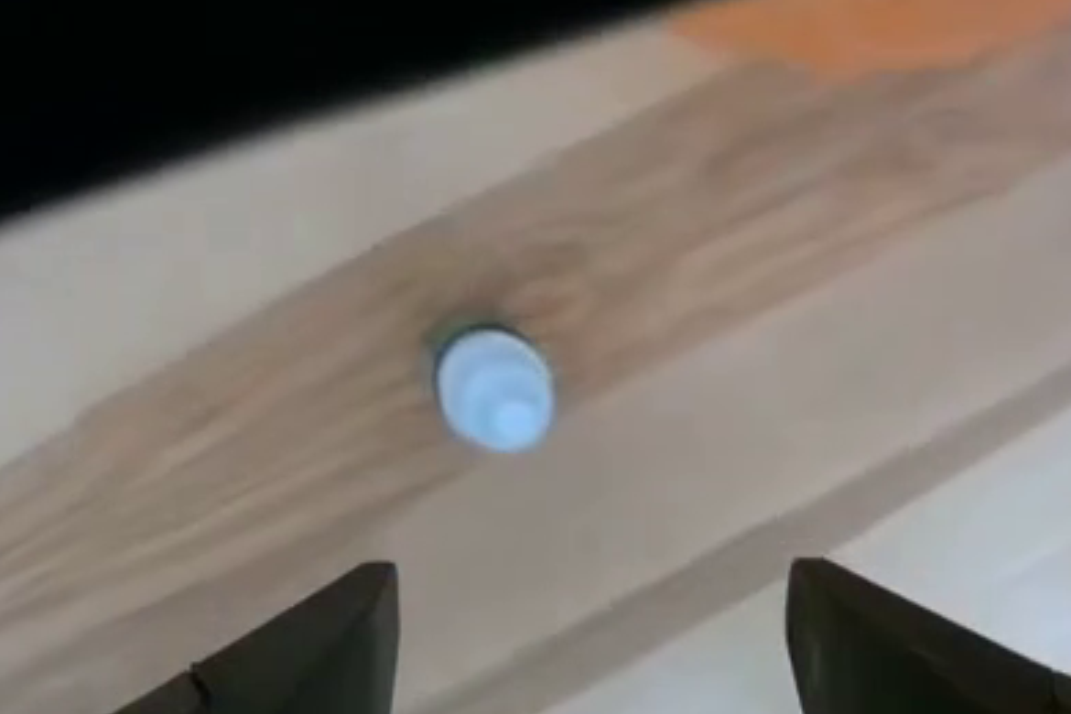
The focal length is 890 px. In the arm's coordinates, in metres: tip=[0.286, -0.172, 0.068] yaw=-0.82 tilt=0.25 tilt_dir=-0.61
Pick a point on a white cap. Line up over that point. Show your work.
White cap: pixel (492, 374)
Going straight down, the gripper lands at: (478, 440)
Gap right in the picture ≈ -0.005 m
Gap up in the picture ≈ 0.021 m
Picture right, in the arm's axes = (cos(yaw), sin(yaw)) = (cos(-0.82), sin(-0.82)) = (0.682, -0.731)
Picture up, in the arm's axes = (-sin(yaw), cos(yaw)) = (0.731, 0.682)
Move = gap right × picture right + gap up × picture up = -0.005 × (0.682, -0.731) + 0.021 × (0.731, 0.682) = (0.012, 0.018) m
Target = tip + move = (0.286, -0.172) + (0.012, 0.018) = (0.298, -0.154) m
Distance to move = √(0.012² + 0.018²) = 0.022 m
Lined up before moving (within 0.02 m)? 0.022 ≥ 0.02, so no
